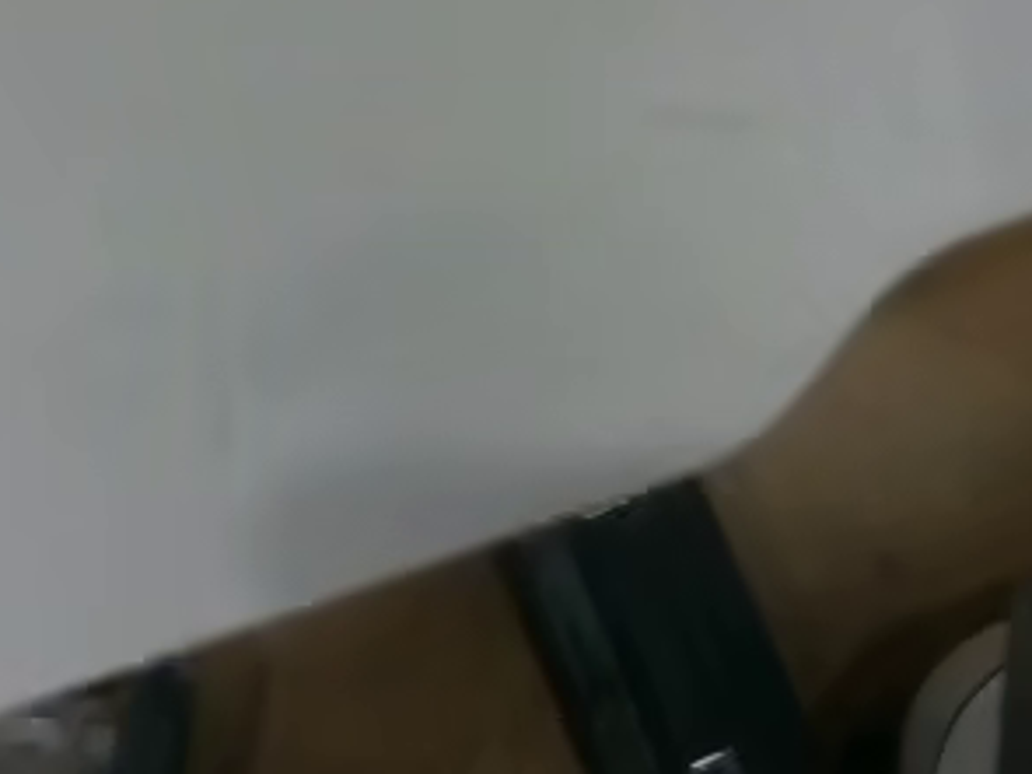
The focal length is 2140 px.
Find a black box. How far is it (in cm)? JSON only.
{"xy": [638, 674], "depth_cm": 115.4}
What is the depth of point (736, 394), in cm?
41.2
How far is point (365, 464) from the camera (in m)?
0.411
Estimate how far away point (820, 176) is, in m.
0.414
